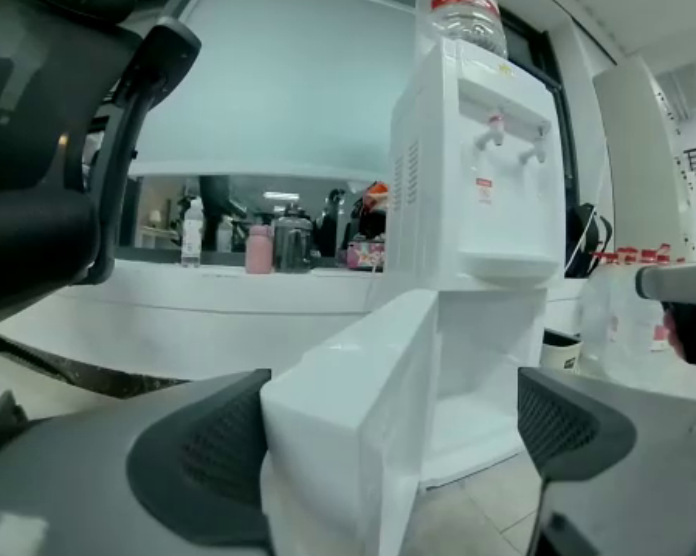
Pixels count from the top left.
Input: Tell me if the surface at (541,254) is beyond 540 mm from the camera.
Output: no
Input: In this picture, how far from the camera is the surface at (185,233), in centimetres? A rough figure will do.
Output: 71 cm
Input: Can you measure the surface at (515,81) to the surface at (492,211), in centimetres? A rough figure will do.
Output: 27 cm
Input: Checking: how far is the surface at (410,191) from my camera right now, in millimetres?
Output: 407 mm
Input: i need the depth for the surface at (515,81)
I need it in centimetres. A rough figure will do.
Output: 28 cm
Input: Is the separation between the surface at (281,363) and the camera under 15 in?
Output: no
